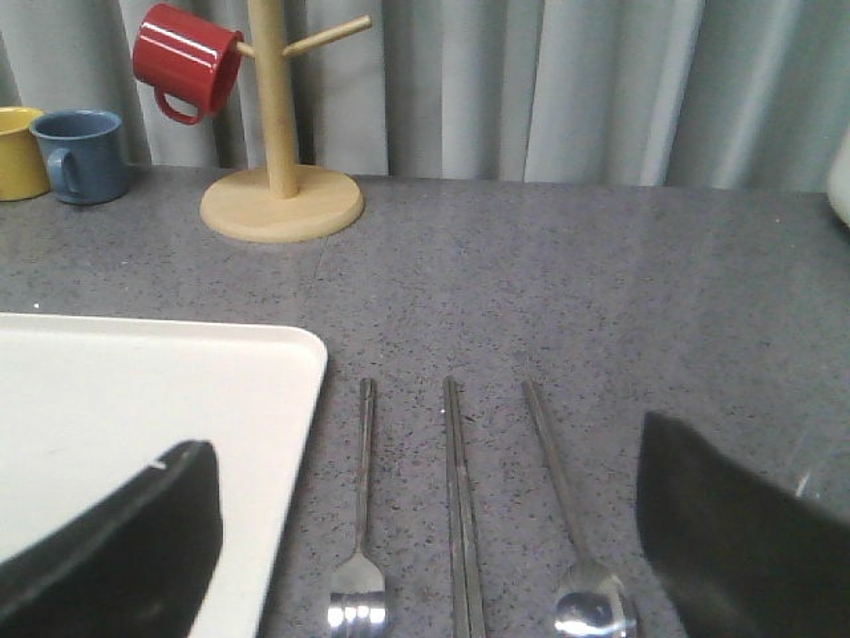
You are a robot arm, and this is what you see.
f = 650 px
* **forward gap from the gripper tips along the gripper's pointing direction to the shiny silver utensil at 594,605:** 5.2 inches.
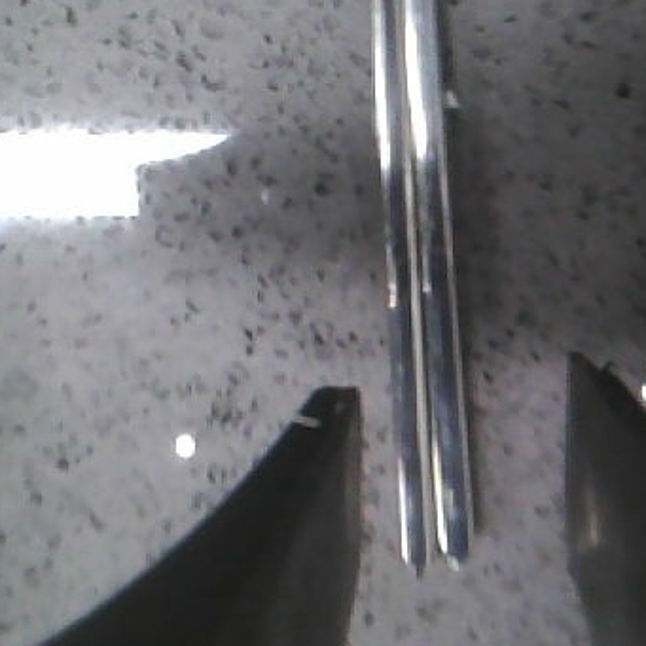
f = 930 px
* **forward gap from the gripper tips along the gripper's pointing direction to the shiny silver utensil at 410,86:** 2.2 inches.
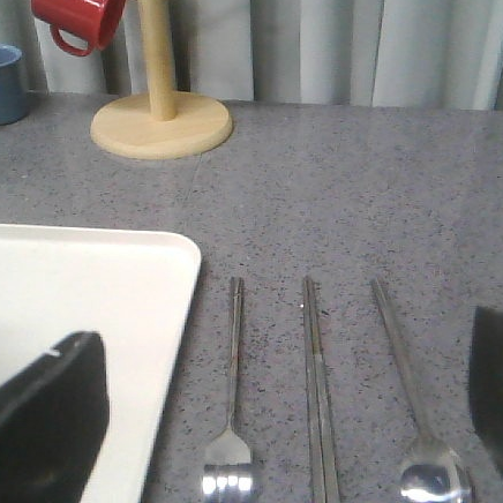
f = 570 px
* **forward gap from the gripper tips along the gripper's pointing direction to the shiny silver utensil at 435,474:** 5.2 inches.
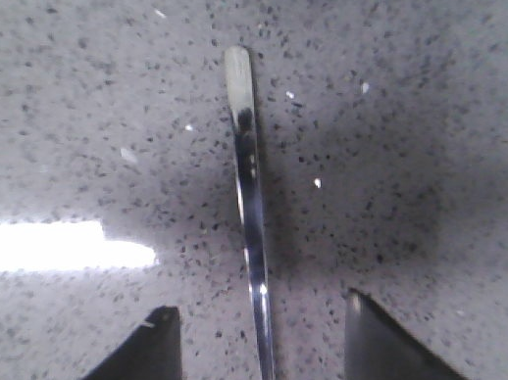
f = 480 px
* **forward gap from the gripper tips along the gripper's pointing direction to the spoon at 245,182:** 2.6 inches.
